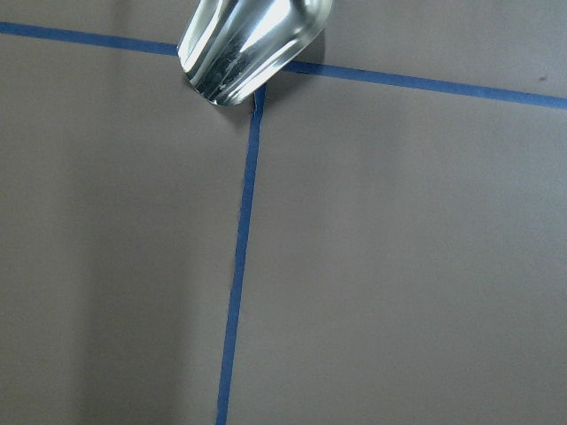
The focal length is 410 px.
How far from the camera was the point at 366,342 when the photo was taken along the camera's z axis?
1.247 feet

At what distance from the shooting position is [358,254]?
14.85 inches

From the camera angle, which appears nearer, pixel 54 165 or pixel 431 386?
pixel 54 165

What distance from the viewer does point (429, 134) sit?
37.7 cm

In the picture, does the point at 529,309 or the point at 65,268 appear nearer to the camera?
the point at 65,268

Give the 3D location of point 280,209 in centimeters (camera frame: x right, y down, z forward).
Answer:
(-0.3, -0.1, 37.2)

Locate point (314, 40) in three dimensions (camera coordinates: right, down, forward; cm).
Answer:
(2.7, -15.4, 36.9)

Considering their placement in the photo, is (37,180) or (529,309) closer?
(37,180)

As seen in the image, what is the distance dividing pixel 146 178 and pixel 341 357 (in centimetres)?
24.1

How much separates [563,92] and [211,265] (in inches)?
14.41

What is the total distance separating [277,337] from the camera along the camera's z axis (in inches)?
14.78

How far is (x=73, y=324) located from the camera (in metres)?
0.365

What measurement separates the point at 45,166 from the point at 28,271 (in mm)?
94

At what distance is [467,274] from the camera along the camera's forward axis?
38.3cm

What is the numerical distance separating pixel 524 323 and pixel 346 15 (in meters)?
0.333

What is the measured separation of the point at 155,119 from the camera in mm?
363

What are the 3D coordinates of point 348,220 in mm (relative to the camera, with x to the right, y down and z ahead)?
(60, 9, 376)

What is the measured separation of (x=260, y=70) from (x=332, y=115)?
0.253 ft

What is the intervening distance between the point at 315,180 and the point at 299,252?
0.068 m

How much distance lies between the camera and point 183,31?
36.2cm

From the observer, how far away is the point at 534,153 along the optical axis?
38.3 cm
